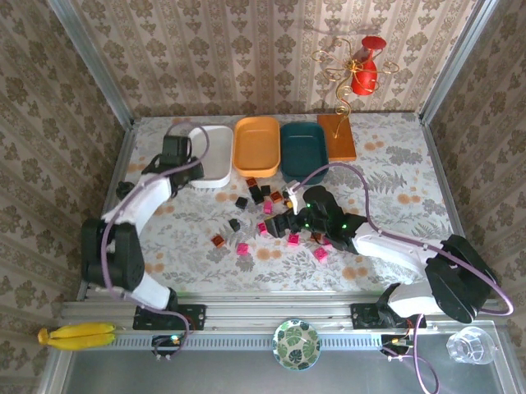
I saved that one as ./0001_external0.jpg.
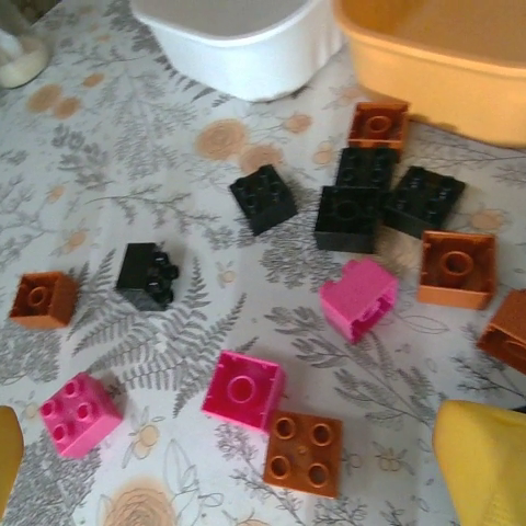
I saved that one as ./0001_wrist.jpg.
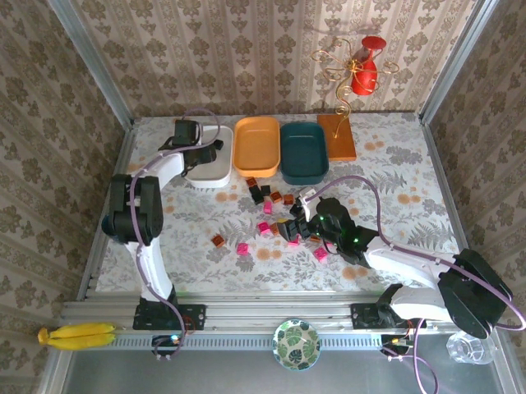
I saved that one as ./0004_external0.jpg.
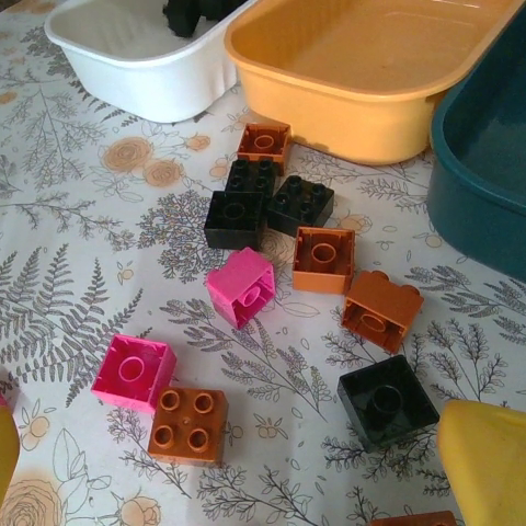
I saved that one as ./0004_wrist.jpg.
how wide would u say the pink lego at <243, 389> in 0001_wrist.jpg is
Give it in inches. 1.3
